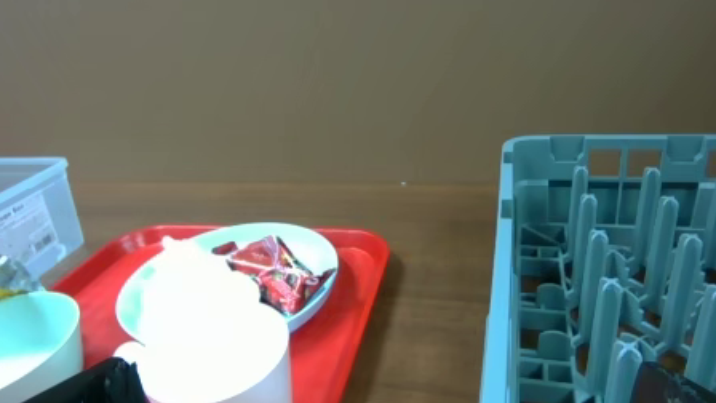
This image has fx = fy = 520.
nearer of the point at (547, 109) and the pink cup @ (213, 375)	the pink cup @ (213, 375)
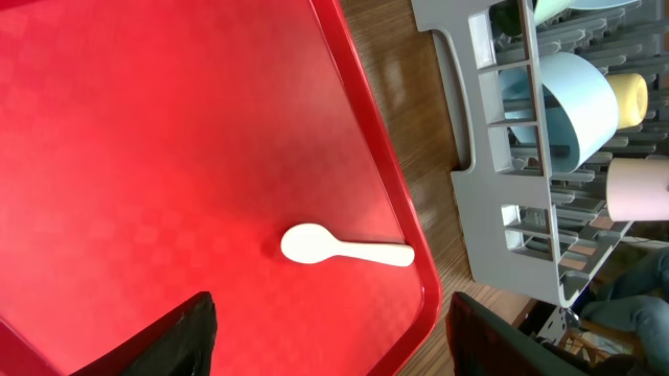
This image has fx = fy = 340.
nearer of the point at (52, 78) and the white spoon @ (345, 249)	the point at (52, 78)
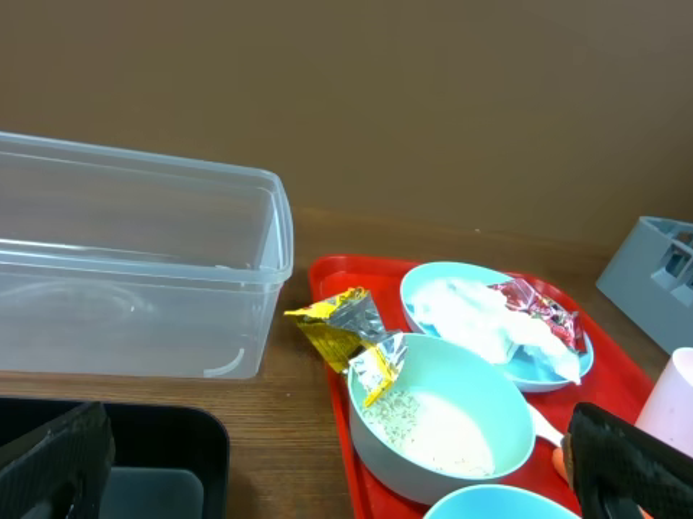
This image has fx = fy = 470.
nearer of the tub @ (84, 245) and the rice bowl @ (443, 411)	the rice bowl
